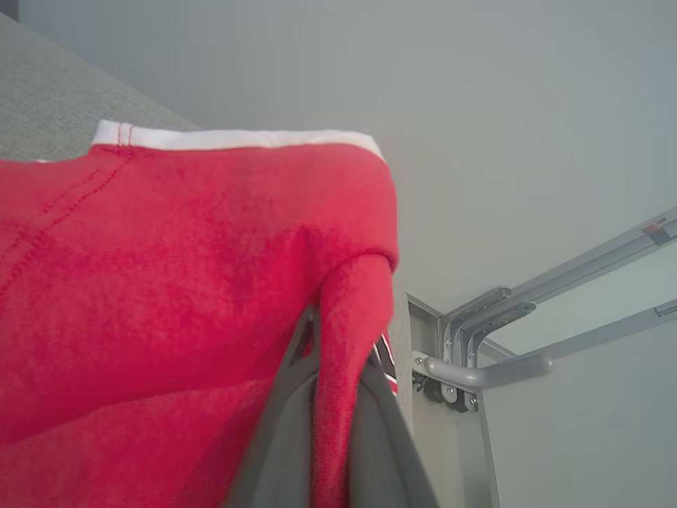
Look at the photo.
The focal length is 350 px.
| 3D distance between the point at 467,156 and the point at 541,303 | 34.5 centimetres. |
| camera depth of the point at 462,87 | 46.1 centimetres. |
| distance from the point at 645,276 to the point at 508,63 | 42.8 centimetres. |
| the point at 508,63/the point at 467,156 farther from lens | The point at 467,156. |
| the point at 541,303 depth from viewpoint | 67.1 centimetres. |
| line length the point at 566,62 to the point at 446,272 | 36.3 centimetres. |
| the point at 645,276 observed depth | 57.9 centimetres. |
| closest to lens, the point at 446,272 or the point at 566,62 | The point at 566,62. |
